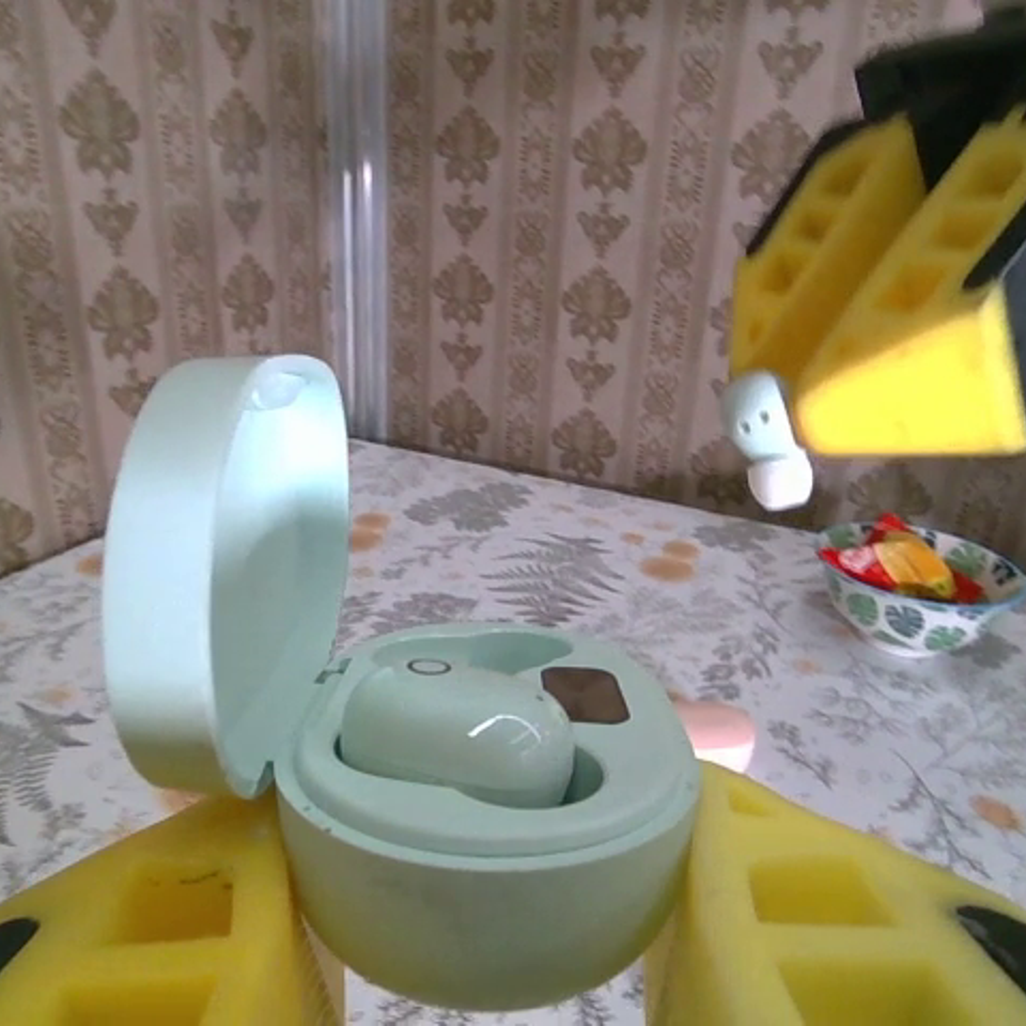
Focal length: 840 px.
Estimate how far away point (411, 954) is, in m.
0.06
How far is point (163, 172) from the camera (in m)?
0.65
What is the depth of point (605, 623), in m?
0.55
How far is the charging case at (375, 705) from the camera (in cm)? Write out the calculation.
Actual size ≈ 5.7 cm
Edges: (122, 463), (638, 956)
Size in pixels = √((638 − 122)² + (956 − 463)²) = 714 px
Distance = focal length × actual size ÷ size in pixels = 840 × 5.7 ÷ 714 = 6.7 cm
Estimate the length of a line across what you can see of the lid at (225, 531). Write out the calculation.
Actual size ≈ 3.6 cm
Edges: (225, 360), (225, 789)
Size in pixels = 789 − 360 = 429 px
